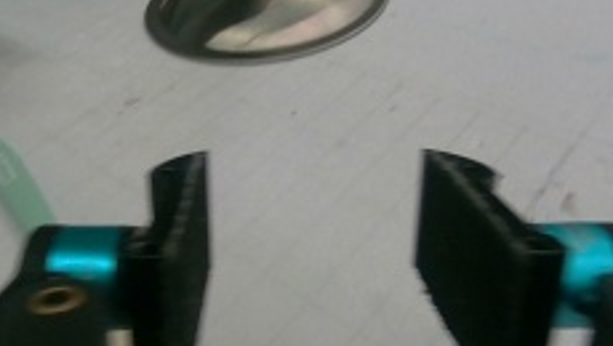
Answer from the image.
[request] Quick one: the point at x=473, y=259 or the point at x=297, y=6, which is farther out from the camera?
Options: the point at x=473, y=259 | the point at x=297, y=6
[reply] the point at x=297, y=6
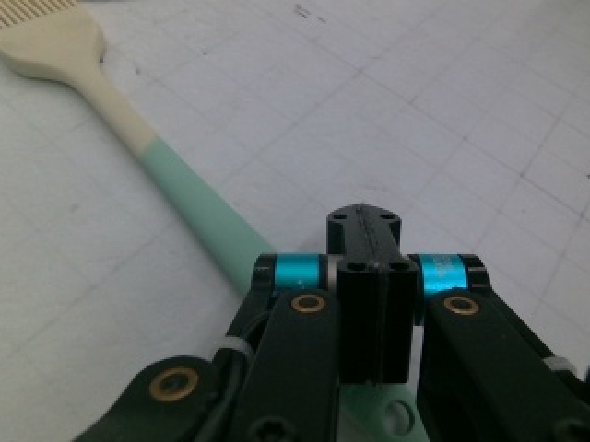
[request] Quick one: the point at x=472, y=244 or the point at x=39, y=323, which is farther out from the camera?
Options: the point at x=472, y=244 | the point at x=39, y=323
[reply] the point at x=472, y=244
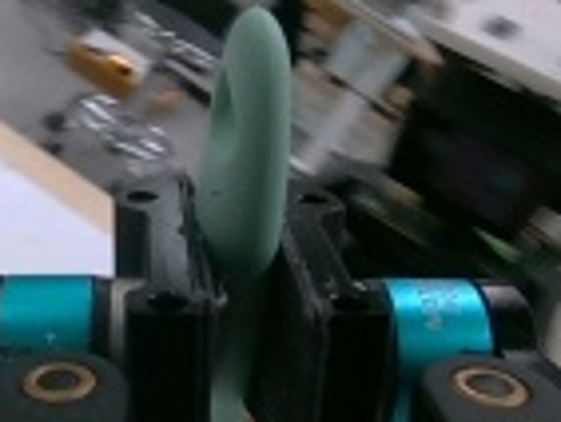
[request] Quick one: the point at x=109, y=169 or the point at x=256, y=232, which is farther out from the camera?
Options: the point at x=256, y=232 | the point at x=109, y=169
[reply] the point at x=109, y=169
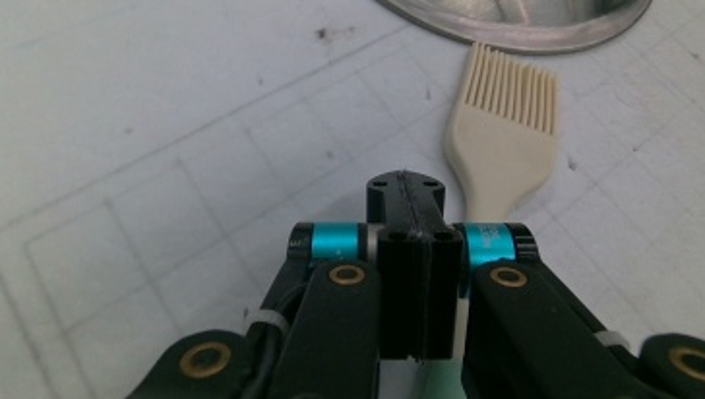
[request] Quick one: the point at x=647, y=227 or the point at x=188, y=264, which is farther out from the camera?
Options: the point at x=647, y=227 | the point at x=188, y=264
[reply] the point at x=647, y=227
